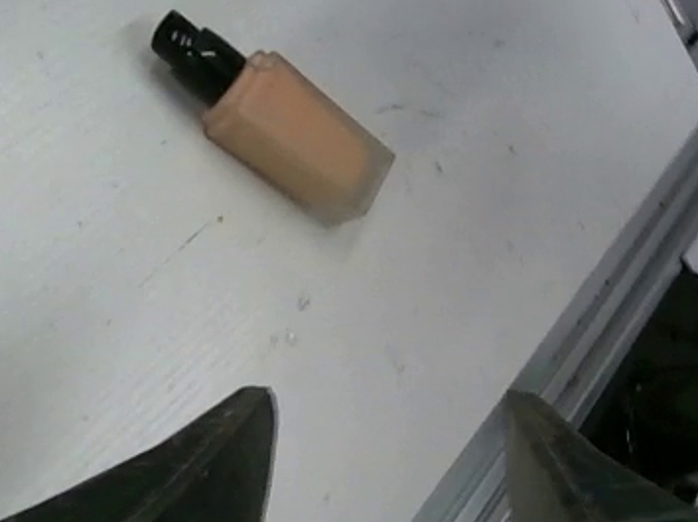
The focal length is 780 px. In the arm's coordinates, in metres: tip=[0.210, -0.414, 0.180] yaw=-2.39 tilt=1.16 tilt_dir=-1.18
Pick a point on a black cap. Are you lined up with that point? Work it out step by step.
Black cap: pixel (206, 64)
Going straight down, the gripper lands at: (119, 417)
Offset right in the picture ~ 0.015 m
Offset up in the picture ~ 0.127 m
Picture right, in the arm's axes = (cos(yaw), sin(yaw)) = (cos(-2.39), sin(-2.39)) = (-0.731, -0.683)
Picture up, in the arm's axes = (-sin(yaw), cos(yaw)) = (0.683, -0.731)
Move = offset right * picture right + offset up * picture up = 0.015 * (-0.731, -0.683) + 0.127 * (0.683, -0.731) = (0.076, -0.103) m
Target = tip + move = (0.210, -0.414) + (0.076, -0.103) = (0.286, -0.517) m
Length of the move = sqrt(0.076**2 + (-0.103)**2) = 0.128 m
Lined up (within 0.02 m)? 0.128 >= 0.02, so no
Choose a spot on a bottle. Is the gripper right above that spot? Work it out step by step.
Bottle: pixel (267, 115)
Going straight down, the gripper lands at: (119, 417)
Offset right in the picture ~ 0.037 m
Offset up in the picture ~ 0.111 m
Picture right, in the arm's axes = (cos(yaw), sin(yaw)) = (cos(-2.39), sin(-2.39)) = (-0.731, -0.683)
Picture up, in the arm's axes = (-sin(yaw), cos(yaw)) = (0.683, -0.731)
Move = offset right * picture right + offset up * picture up = 0.037 * (-0.731, -0.683) + 0.111 * (0.683, -0.731) = (0.049, -0.106) m
Target = tip + move = (0.210, -0.414) + (0.049, -0.106) = (0.259, -0.520) m
Length of the move = sqrt(0.049**2 + (-0.106)**2) = 0.117 m
Lined up (within 0.02 m)? 0.117 >= 0.02, so no
